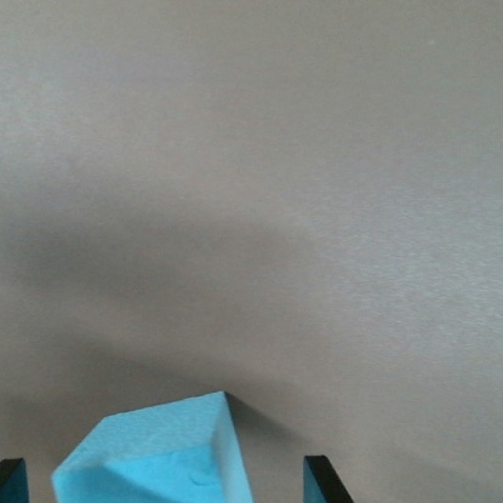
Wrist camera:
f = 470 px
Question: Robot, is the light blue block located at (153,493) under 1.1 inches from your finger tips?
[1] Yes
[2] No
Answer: 1

